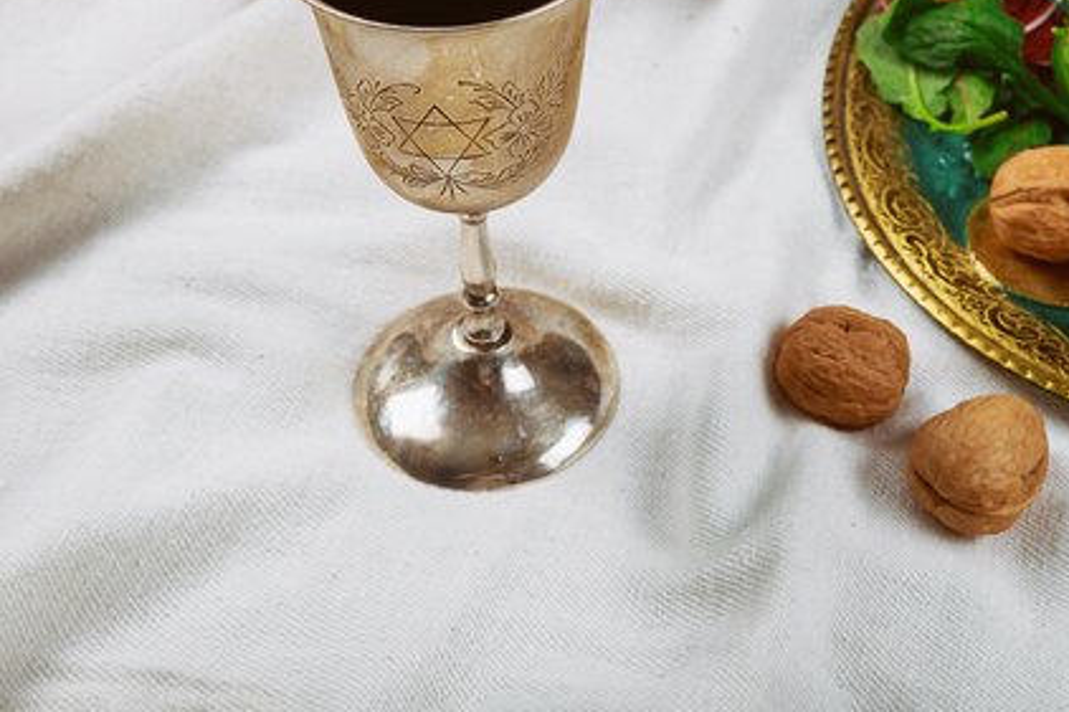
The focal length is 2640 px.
Compute the norm of the vector from pixel (1055,193) to the goblet base near (487,394). (Unit: cm) -> Straight-line distance, pixel (1055,193) to the goblet base near (487,394): 16.0 centimetres.
Compute the norm of the vector from the walnut in shell near (979,464) to pixel (297,252). (Unit: cm) -> Straight-line distance, the walnut in shell near (979,464) to pixel (297,252): 20.3 centimetres.
Compute the norm of the vector from pixel (214,442) to pixel (107,87). (Unit: cm) -> Straight-line distance, pixel (214,442) to pixel (107,87): 13.2 centimetres.
Taking 51 centimetres as the threshold, is pixel (1055,193) beyond it from the camera? Reply YES or NO. -> YES
